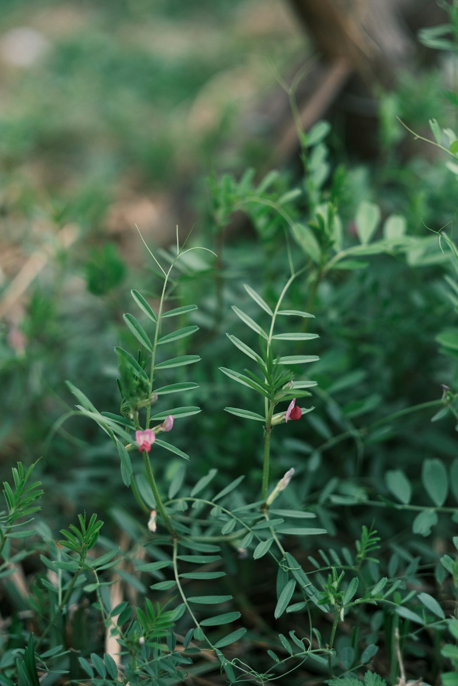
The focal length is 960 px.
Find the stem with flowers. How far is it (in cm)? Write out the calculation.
Pixel: (271, 373)
Edges: (267, 507), (290, 256)
Size in pixels = sqrt((290 - 267)^2 + (507 - 256)^2) = 252 px
Physical size ≈ 9.5 cm
Depth = focal length * physical size / size in pixels = 960 * 9.5 / 252 = 36.2 cm
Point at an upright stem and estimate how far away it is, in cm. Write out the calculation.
Pixel: (267, 451)
Edges: (264, 499), (270, 400)
Size in pixels = sqrt((270 - 264)^2 + (499 - 400)^2) = 99 px
Physical size ≈ 3.8 cm
Depth = focal length * physical size / size in pixels = 960 * 3.8 / 99 = 36.8 cm
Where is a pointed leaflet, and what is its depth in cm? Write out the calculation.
Pixel: (244, 381)
Edges: (220, 367), (268, 393)
Size in pixels = sqrt((268 - 220)^2 + (393 - 367)^2) = 55 px
Physical size ≈ 2.1 cm
Depth = focal length * physical size / size in pixels = 960 * 2.1 / 55 = 36.7 cm
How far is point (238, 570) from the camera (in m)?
0.483
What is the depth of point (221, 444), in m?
0.500
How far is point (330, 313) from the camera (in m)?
0.493
